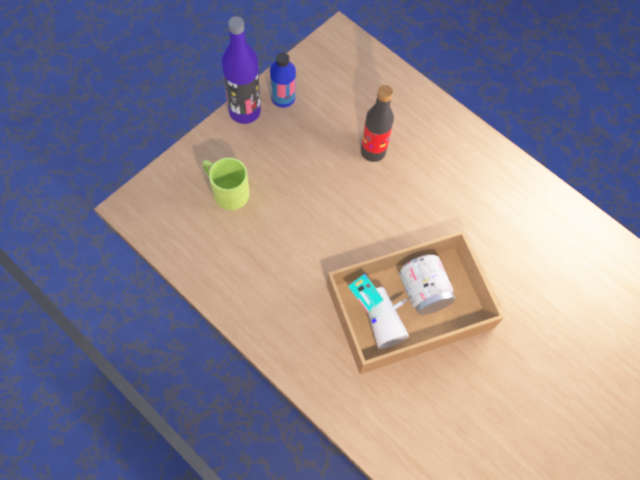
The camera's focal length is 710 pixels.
**Does the camera see the cup near (387, 323) from a shorter distance than the spot at (231, 116)?**
yep

**depth from camera for the spot at (222, 231)**
around 1.55m

**how far apart the bottle near (282, 81) and the cup near (387, 323)**
around 0.59m

**Can you estimate how far the spot at (17, 144) is from the mug near (228, 178)?**
around 1.24m

